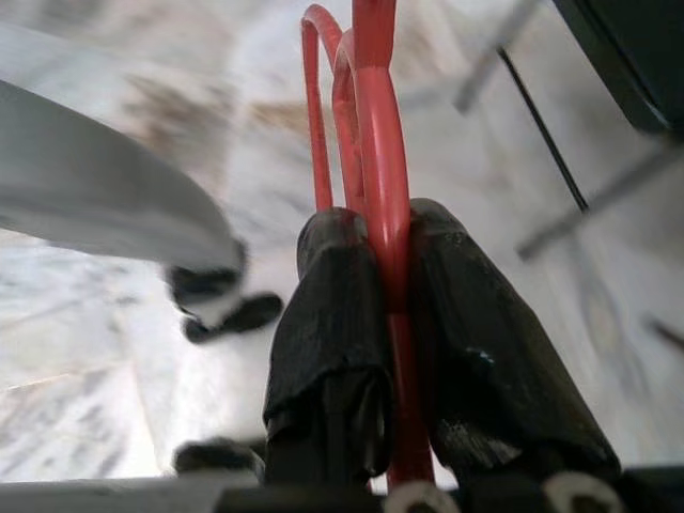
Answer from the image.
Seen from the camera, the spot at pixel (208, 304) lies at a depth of 52.3 cm.
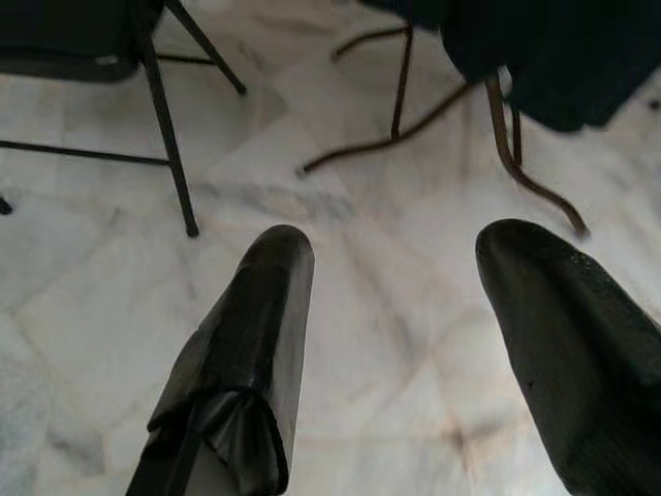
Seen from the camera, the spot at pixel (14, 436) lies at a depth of 67.3 cm.
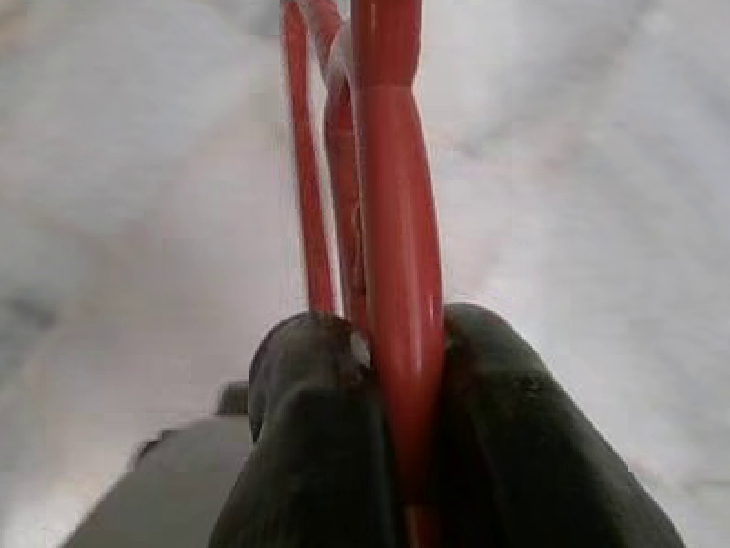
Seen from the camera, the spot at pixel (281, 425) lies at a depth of 6.7 cm.
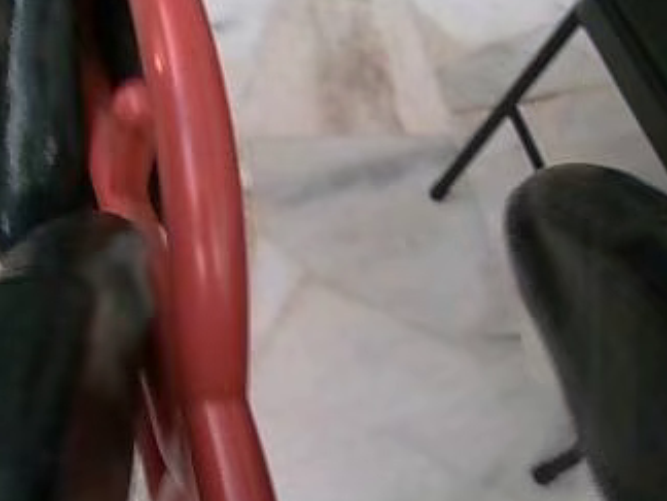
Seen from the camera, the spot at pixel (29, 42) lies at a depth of 11.0 cm.
